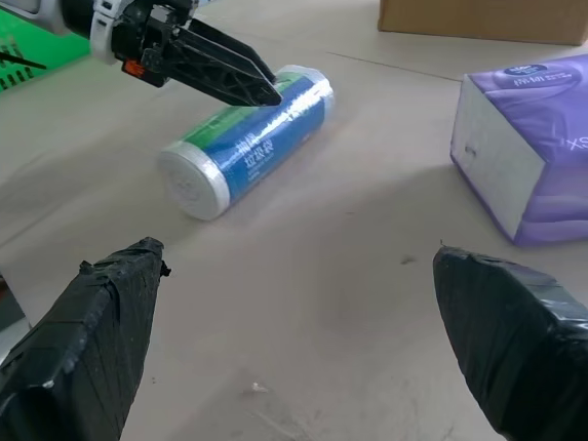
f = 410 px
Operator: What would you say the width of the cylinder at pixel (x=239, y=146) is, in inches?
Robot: Roughly 2 inches.
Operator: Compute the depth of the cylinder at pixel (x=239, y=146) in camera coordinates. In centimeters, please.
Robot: Roughly 27 centimeters.
